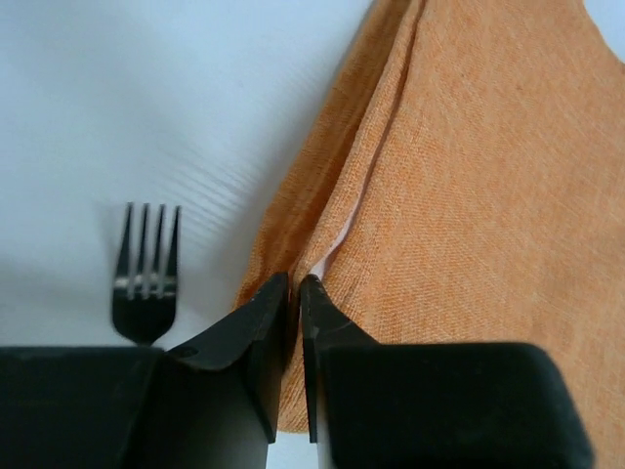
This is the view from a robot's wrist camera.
Input: How much distance separates the camera from the placemat at (x=469, y=195)?
Output: 0.252 m or so.
Input: Which of these is closer to the viewer: pixel (x=454, y=53) or pixel (x=223, y=301)?
Output: Pixel (x=223, y=301), I think.
Input: Along the viewing direction, how far away is the black fork at (x=145, y=274)?
Output: That's 0.162 m.
Input: Between pixel (x=376, y=393) and pixel (x=27, y=313), which is at greater depth?
Output: Pixel (x=27, y=313) is farther.
Input: Between the placemat at (x=469, y=195) and the black fork at (x=145, y=274), what's the distance?
Output: Best guess: 0.201 m.
Input: Is pixel (x=468, y=66) farther from the camera than pixel (x=526, y=450)? Answer yes or no.
Output: Yes.
